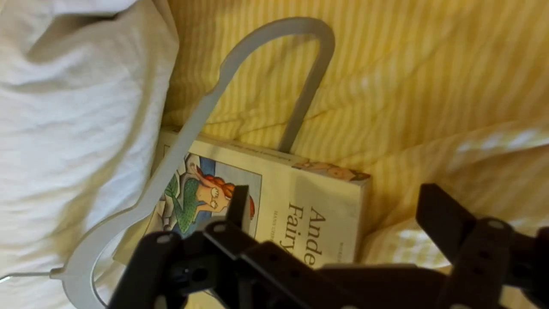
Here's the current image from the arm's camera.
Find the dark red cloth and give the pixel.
No dark red cloth in view, so I can't say.
camera to the book at (x=334, y=193) distance pls
19.4 centimeters
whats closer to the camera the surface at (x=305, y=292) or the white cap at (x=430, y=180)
I can't find the white cap in this picture.
What is the true 3D distance from the surface at (x=419, y=68) to the surface at (x=261, y=34)?
9.3 centimeters
Camera-wise, the surface at (x=408, y=214) or the surface at (x=262, y=218), which is closer?
the surface at (x=408, y=214)
